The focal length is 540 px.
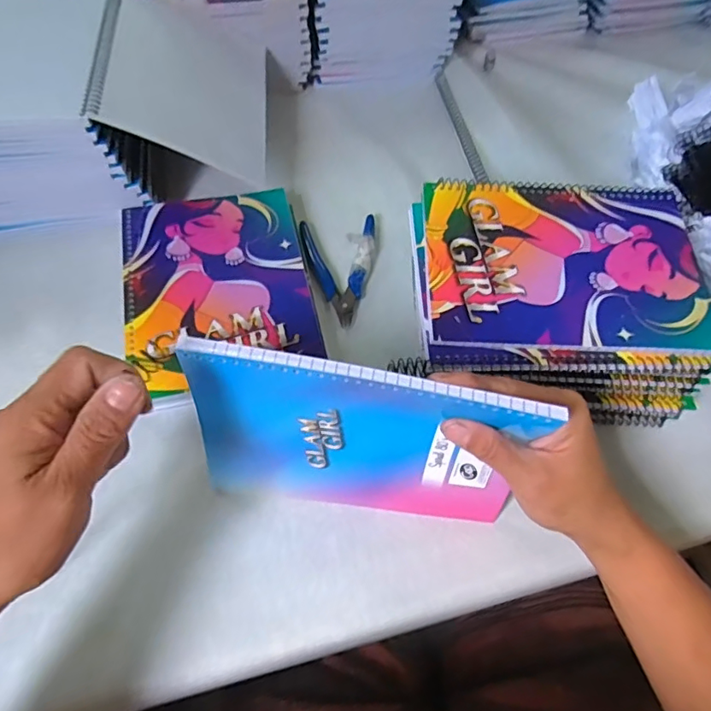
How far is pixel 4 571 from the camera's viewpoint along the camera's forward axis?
0.703ft

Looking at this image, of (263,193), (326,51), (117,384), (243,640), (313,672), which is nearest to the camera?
(117,384)

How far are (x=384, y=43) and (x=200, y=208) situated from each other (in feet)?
0.972

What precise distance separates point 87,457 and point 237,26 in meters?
0.494

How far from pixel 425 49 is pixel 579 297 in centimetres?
40.0

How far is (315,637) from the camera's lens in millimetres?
334

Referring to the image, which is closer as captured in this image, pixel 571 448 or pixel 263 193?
pixel 571 448

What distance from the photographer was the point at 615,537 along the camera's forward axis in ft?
0.960

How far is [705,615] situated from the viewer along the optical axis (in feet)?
0.930

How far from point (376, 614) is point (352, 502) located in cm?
7.3

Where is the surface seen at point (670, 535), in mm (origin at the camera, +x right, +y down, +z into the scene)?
(219, 125, 375)

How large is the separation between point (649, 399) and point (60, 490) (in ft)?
1.225

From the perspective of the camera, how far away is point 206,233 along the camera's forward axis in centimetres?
47.2

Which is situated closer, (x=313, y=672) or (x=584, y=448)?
(x=584, y=448)

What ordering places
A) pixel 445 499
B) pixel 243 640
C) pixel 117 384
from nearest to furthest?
pixel 117 384, pixel 243 640, pixel 445 499

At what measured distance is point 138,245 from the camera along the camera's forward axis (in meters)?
0.460

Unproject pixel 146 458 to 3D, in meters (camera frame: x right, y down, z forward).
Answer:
(-0.150, 0.074, 0.387)

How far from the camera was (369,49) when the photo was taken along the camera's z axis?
605mm

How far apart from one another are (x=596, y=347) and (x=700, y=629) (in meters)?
0.165

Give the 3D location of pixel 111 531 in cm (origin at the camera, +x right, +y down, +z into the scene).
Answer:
(-16.3, 11.8, 36.0)

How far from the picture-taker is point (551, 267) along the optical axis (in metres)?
0.384

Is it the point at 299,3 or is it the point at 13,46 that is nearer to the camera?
the point at 13,46

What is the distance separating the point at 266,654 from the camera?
331 mm
